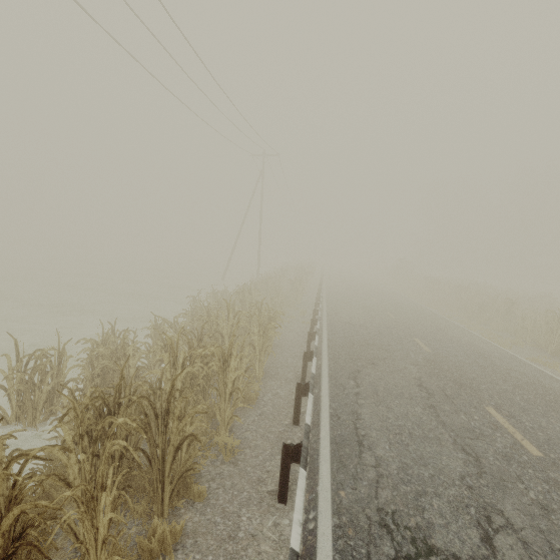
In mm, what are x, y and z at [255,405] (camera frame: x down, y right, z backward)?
(2767, -519, -6902)

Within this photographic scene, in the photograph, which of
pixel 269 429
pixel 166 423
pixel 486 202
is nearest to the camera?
pixel 166 423

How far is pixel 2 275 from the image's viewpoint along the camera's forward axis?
2603 cm

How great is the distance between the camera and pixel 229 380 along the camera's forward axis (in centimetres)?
534

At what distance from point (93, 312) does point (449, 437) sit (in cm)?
1774

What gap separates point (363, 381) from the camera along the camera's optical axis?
320 inches

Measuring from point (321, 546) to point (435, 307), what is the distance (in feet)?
77.1

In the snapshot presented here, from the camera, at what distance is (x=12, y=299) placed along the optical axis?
1913cm

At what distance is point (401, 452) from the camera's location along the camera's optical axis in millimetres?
5183

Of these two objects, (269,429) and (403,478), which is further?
(269,429)

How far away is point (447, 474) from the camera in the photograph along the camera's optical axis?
15.3 ft

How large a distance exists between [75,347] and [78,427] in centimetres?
1045

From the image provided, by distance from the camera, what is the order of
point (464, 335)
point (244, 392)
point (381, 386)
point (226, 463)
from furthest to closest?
point (464, 335)
point (381, 386)
point (244, 392)
point (226, 463)

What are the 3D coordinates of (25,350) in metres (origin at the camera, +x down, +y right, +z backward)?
(2.49, -8.85, -11.22)

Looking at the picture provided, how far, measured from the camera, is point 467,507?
4.04 m

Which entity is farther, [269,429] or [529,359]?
[529,359]

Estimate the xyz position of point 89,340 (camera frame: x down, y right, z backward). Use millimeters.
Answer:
(1520, -4703, -7960)

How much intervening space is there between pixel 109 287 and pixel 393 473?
85.9 feet

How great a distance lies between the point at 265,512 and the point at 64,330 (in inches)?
528

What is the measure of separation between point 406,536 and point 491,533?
3.47 ft

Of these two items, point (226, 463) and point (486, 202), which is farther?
point (486, 202)

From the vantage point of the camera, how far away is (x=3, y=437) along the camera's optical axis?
10.1ft
